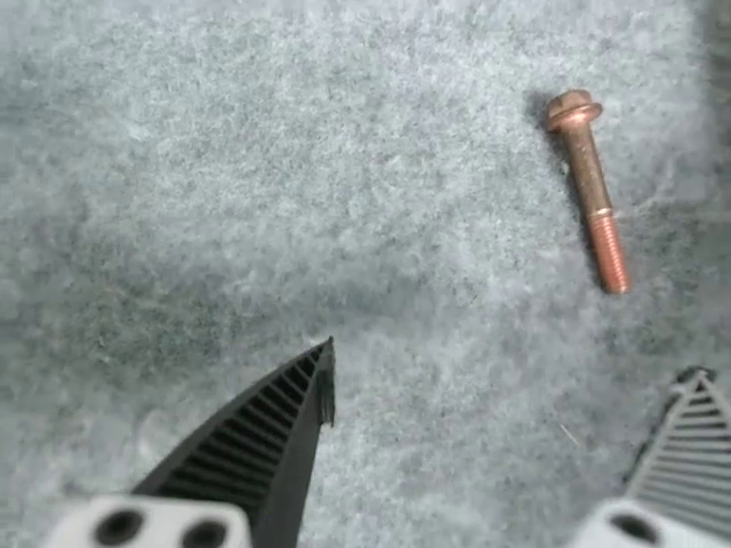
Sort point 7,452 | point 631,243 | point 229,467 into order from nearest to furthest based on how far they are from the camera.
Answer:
1. point 229,467
2. point 7,452
3. point 631,243

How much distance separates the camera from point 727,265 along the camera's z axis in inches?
7.69

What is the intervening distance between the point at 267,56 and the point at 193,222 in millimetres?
73

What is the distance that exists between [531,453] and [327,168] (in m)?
0.124

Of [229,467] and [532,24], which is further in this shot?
[532,24]

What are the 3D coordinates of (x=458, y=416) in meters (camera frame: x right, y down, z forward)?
(0.031, 0.049, 0.175)

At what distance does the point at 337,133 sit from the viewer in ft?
0.647

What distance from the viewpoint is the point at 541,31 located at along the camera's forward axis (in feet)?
0.709

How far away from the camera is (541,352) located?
7.18 inches

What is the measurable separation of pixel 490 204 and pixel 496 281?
0.097 feet

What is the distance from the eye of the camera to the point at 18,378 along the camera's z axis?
0.166 m

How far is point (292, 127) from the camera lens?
0.196m

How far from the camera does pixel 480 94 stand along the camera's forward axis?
0.677 ft

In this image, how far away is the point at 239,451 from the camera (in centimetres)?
9.2

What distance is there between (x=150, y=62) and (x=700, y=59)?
22.6cm

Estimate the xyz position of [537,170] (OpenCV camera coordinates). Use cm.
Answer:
(6.6, -3.9, 19.9)

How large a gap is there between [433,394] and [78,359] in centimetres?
11.8

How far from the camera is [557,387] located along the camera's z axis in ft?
0.590

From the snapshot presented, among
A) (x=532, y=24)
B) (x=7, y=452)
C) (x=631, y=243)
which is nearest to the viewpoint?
(x=7, y=452)

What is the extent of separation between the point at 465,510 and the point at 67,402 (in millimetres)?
133

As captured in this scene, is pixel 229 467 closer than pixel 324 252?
Yes

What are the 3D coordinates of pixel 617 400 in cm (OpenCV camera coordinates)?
(8.7, 4.5, 18.0)

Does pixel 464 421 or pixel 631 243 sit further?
pixel 631 243
